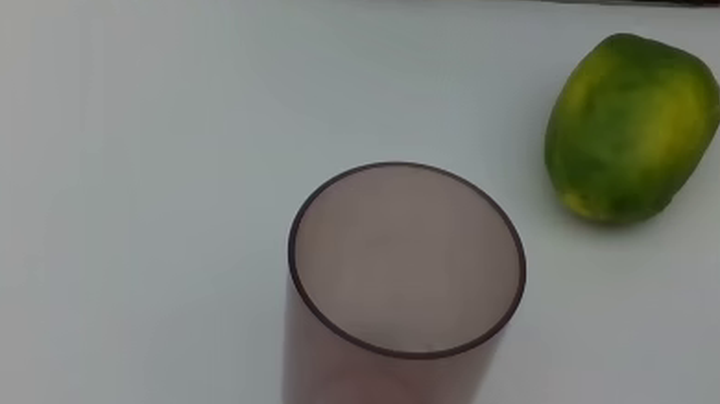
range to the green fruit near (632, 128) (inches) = 17
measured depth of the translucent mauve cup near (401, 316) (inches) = 15
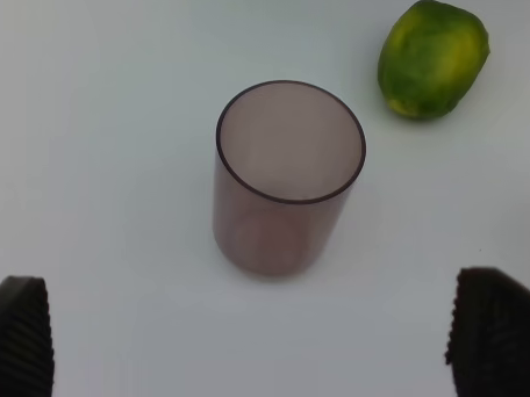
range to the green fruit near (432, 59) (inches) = 17
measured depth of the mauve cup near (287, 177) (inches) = 15
